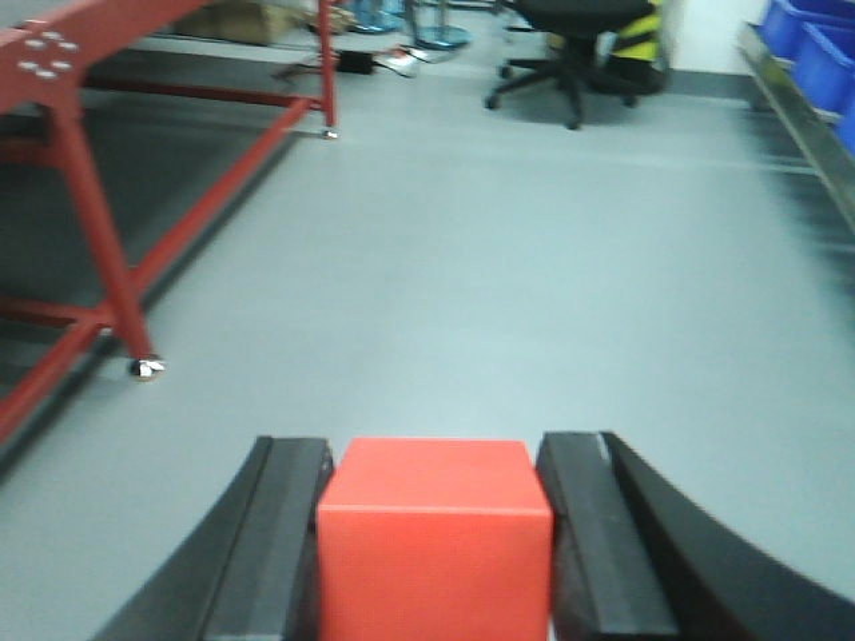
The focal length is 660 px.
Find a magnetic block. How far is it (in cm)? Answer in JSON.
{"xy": [436, 541], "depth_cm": 9.6}
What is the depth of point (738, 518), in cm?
122.5
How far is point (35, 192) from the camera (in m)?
2.245
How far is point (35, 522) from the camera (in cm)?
122.1
